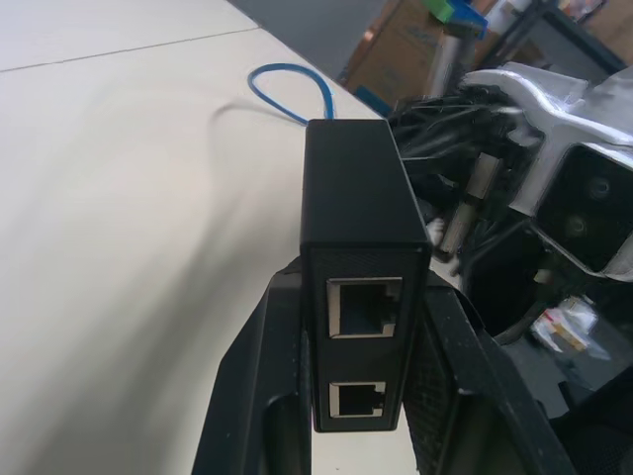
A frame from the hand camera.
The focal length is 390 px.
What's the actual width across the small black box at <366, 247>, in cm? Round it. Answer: 2 cm
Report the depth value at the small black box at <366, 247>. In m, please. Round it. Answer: 0.06 m
